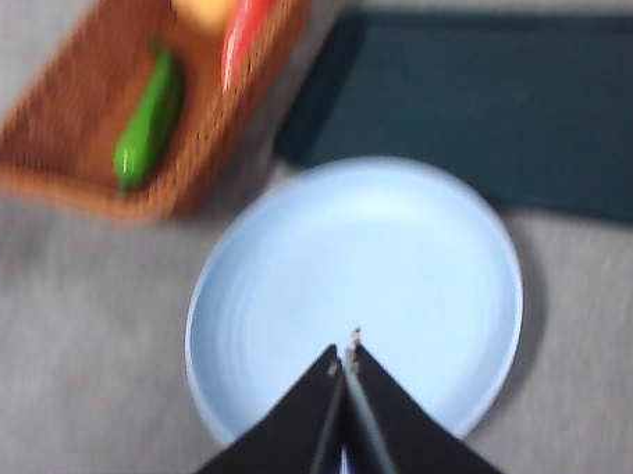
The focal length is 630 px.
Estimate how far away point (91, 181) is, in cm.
49.0
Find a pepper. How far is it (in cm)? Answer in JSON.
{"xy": [148, 118], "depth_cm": 46.5}
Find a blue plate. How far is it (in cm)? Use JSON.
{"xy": [430, 255], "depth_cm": 38.2}
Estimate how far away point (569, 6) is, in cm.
43.9
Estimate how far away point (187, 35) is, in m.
0.544
